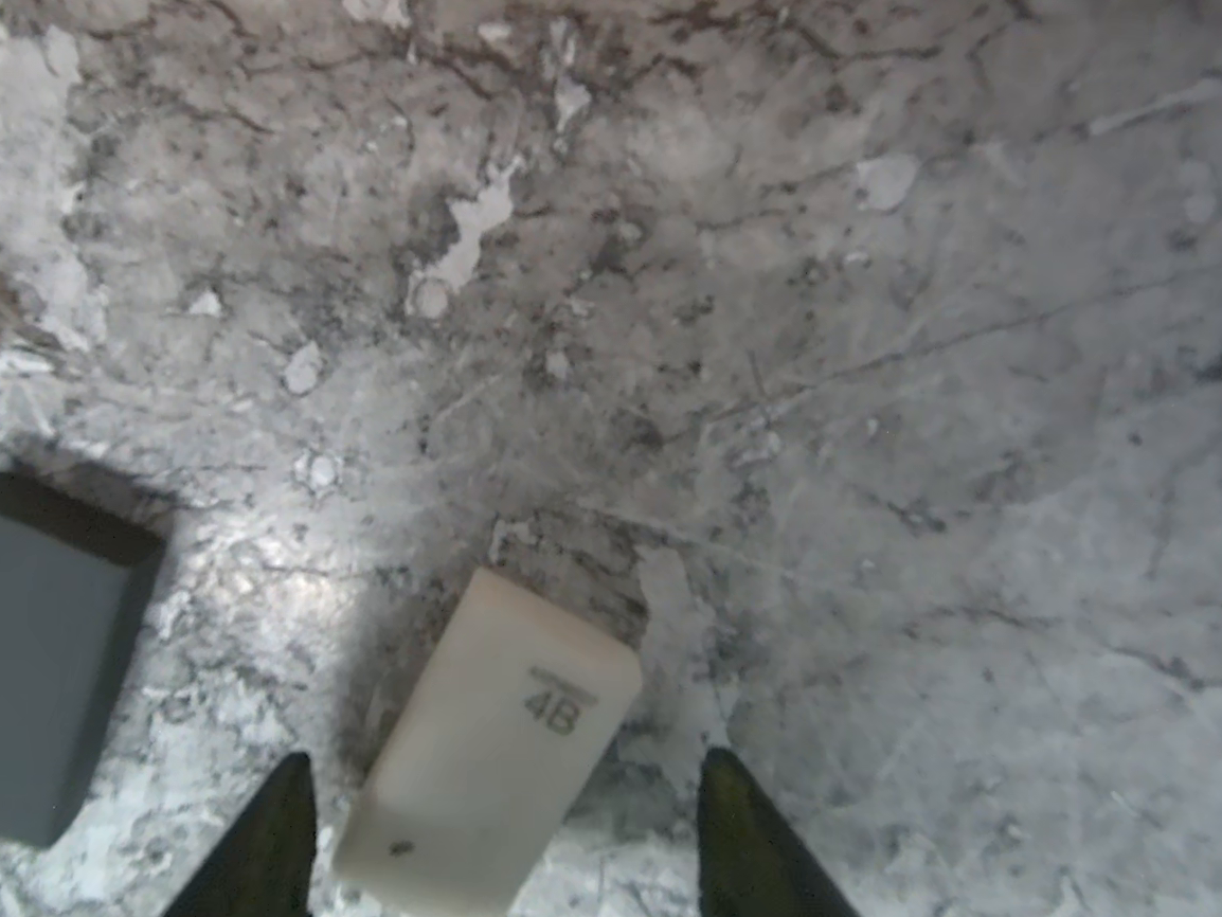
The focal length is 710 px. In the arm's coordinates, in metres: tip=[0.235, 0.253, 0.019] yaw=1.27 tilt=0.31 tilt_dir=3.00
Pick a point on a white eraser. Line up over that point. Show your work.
White eraser: pixel (531, 684)
Where the gripper would land: (515, 802)
Gap right in the image ≈ 0.001 m
Gap up in the image ≈ 0.016 m
Image right, in the arm's axes = (cos(yaw), sin(yaw)) = (cos(1.27), sin(1.27)) = (0.296, 0.955)
Image up, in the arm's axes = (-sin(yaw), cos(yaw)) = (-0.955, 0.296)
Move = gap right · image right + gap up · image up = 0.001 · (0.296, 0.955) + 0.016 · (-0.955, 0.296) = (-0.015, 0.006) m
New position = tip + move = (0.235, 0.253) + (-0.015, 0.006) = (0.220, 0.259) m
Length of the move = √((-0.015)² + 0.006²) = 0.016 m
Lined up before moving (within 0.02 m)? 0.016 < 0.02, so yes
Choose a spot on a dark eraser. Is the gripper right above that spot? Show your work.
Dark eraser: pixel (43, 569)
Where the gripper would land: (515, 802)
Gap right in the image ≈ -0.060 m
Gap up in the image ≈ 0.029 m
Image right, in the arm's axes = (cos(yaw), sin(yaw)) = (cos(1.27), sin(1.27)) = (0.296, 0.955)
Image up, in the arm's axes = (-sin(yaw), cos(yaw)) = (-0.955, 0.296)
Move = gap right · image right + gap up · image up = -0.060 · (0.296, 0.955) + 0.029 · (-0.955, 0.296) = (-0.045, -0.049) m
New position = tip + move = (0.235, 0.253) + (-0.045, -0.049) = (0.190, 0.204) m
Length of the move = √((-0.045)² + (-0.049)²) = 0.067 m
Lined up (within 0.02 m)? 0.067 ≥ 0.02, so no
